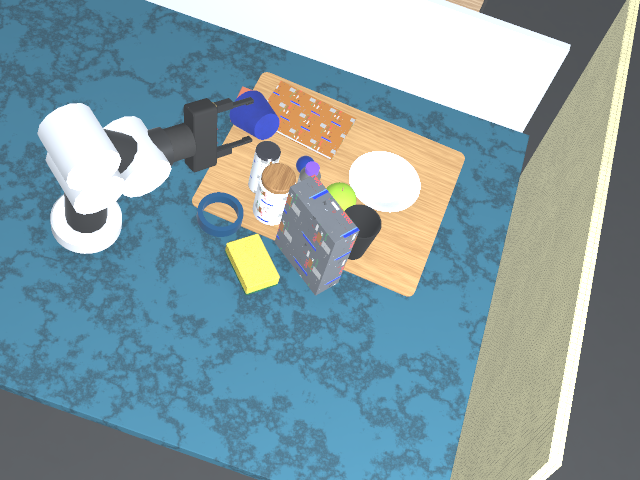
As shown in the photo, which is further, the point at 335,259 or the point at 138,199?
the point at 138,199

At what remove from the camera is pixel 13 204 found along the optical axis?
2.15 metres

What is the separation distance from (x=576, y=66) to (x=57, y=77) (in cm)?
227.7

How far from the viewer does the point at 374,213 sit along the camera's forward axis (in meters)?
2.17

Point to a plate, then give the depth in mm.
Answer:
[384, 181], 2343 mm

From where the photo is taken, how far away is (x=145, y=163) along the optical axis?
78.45 inches

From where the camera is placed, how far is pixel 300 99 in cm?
241.4

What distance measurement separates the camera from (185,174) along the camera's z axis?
2.26 meters

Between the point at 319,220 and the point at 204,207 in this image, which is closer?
the point at 319,220

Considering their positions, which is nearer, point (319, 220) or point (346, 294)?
point (319, 220)

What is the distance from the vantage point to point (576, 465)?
3.11 m

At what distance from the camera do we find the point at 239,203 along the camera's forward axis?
2.22 m

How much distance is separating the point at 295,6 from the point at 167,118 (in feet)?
1.55

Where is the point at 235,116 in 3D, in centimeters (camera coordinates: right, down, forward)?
(-17.7, -25.9, 218.6)

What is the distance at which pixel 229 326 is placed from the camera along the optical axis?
6.871 ft

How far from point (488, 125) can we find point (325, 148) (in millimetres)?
419

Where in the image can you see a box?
[315, 234]

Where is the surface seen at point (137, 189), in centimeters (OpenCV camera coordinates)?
(-35.9, -9.9, 205.1)

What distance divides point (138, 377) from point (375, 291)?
528 millimetres
